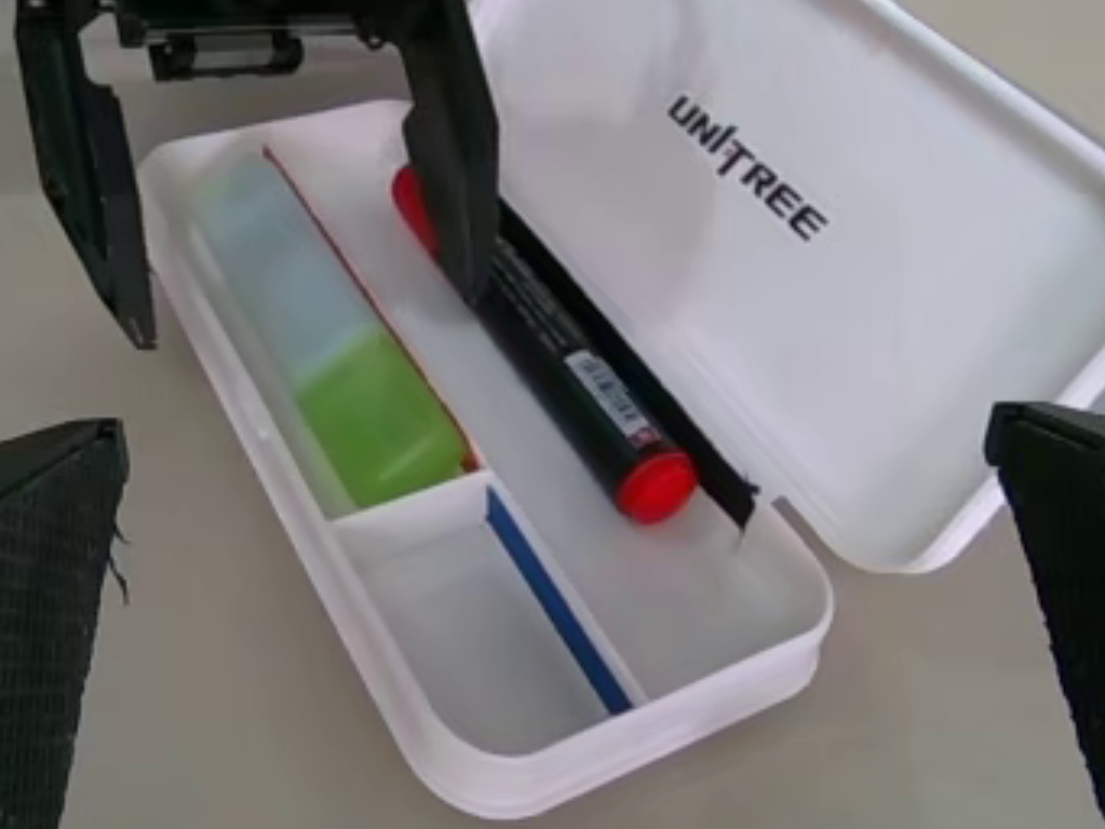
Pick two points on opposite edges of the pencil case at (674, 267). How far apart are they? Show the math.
True span ≈ 15.9 cm
Edge pixels: (303, 557), (958, 47)
Apparent span = sqrt((958 - 303)^2 + (557 - 47)^2) = 830 px
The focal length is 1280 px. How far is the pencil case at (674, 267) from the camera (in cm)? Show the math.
Depth = focal length * true span / apparent span = 1280 * 15.9 / 830 = 24.5 cm
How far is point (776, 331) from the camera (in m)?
0.268
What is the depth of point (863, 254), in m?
0.255
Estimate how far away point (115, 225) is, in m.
0.248
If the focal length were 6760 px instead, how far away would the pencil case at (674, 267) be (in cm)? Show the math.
Depth = focal length * true span / apparent span = 6760 * 15.9 / 830 = 129.5 cm
